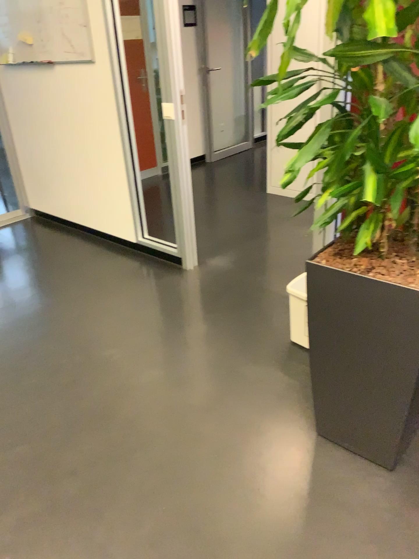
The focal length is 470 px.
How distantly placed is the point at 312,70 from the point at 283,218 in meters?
2.51

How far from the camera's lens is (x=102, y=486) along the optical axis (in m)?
1.64

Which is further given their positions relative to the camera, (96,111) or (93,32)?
(96,111)

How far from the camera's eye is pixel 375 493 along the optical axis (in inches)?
61.1

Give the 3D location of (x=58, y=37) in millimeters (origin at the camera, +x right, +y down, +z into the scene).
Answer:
(-1004, -1584, 3121)

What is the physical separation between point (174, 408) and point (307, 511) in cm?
69

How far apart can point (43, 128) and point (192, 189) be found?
1442 mm

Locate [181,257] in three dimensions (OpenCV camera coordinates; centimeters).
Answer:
(-19, -11, 315)

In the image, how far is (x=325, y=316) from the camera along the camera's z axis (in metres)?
1.52

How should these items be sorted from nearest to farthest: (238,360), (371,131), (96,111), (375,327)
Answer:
(371,131) → (375,327) → (238,360) → (96,111)

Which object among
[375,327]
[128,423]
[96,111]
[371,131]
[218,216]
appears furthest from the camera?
[218,216]

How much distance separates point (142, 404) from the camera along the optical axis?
2010 millimetres

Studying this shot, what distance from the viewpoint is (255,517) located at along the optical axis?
4.92 ft

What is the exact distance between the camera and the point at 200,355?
2.30 meters

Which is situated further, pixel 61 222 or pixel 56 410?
pixel 61 222

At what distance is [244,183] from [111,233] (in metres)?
1.91

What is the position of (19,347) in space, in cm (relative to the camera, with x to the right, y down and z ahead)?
(-100, 39, 245)

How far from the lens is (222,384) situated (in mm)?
2100

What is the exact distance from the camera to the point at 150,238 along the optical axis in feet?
11.1

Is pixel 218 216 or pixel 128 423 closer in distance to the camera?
pixel 128 423

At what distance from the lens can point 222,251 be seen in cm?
338

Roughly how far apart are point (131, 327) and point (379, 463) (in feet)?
4.70

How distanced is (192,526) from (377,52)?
1.45m
